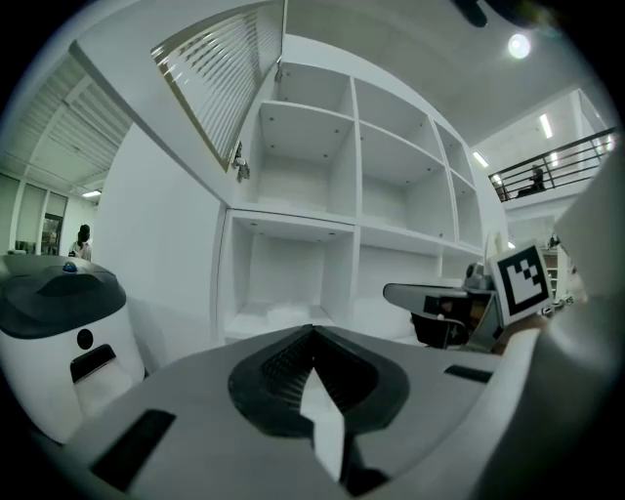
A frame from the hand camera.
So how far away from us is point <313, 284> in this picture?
The camera is 53.5 centimetres from point <313, 284>.
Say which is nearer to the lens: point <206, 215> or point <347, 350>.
Point <347, 350> is in front.
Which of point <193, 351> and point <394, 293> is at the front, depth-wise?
That's point <394, 293>.
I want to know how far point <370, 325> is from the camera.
It's about 59.5 centimetres away.
